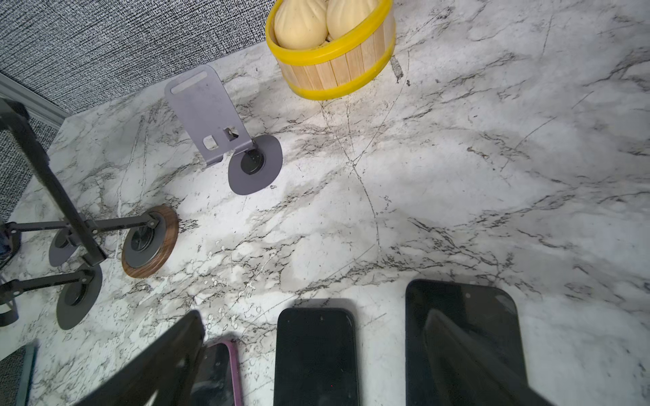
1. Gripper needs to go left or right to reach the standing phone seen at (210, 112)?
Left.
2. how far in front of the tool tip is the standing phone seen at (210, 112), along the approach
7.1 in.
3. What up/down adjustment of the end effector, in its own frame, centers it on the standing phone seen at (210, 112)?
2.2 in up.
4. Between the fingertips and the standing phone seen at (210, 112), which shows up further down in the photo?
The fingertips.
